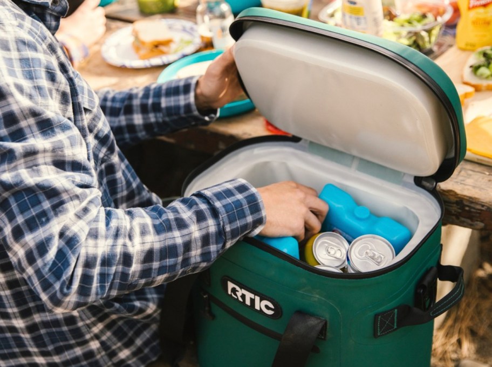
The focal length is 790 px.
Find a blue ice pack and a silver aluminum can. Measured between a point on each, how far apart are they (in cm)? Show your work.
Blue ice pack: pixel (359, 219), depth: about 123.1 cm
Silver aluminum can: pixel (369, 253), depth: about 116.1 cm
Difference in the image plane: about 4.7 cm
Depth difference = 123.1 - 116.1 = 7.0 cm
Straight-line distance = sqrt(difference in the image plane^2 + depth difference^2) = sqrt(4.7^2 + 7.0^2) = 8.4 cm
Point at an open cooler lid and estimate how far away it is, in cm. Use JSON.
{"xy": [352, 91], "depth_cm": 109.7}
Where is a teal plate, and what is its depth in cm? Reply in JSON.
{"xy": [200, 58], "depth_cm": 162.9}
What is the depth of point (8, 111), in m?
0.965
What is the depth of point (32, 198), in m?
0.979
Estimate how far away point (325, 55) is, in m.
1.087
